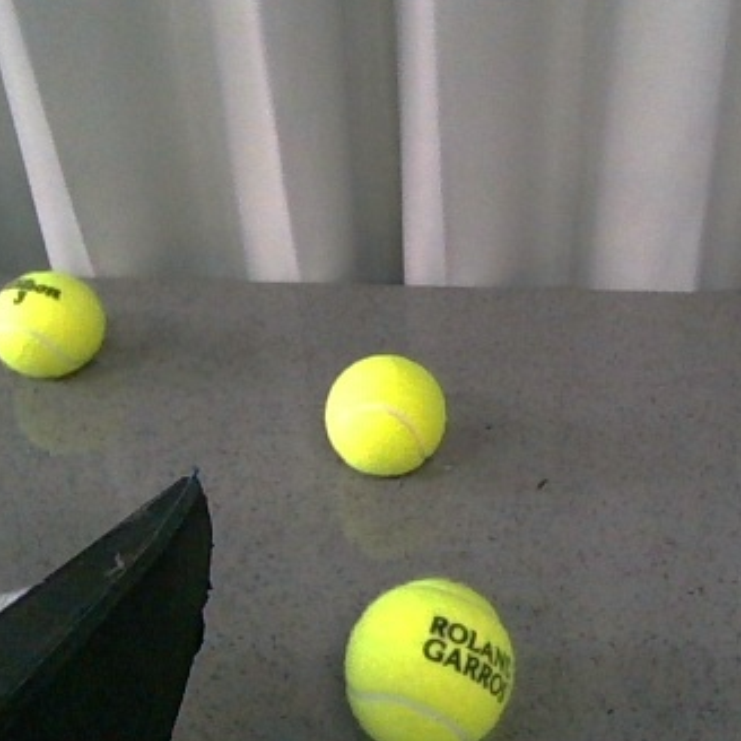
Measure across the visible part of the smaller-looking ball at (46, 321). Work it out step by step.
Actual size ≈ 6.8 cm
Endpoints: (46, 272), (46, 378)
Apparent size = 378 - 272 = 106 px
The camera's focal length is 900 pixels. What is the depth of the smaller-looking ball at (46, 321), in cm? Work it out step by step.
Distance from the camera = focal length × actual size / apparent size = 900 × 6.8 / 106 = 57.7 cm
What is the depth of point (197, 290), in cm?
69.8
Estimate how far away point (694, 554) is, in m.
0.471
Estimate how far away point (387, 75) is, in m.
0.664
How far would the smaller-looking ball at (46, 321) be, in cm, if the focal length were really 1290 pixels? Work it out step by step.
Distance from the camera = focal length × actual size / apparent size = 1290 × 6.8 / 106 = 82.8 cm
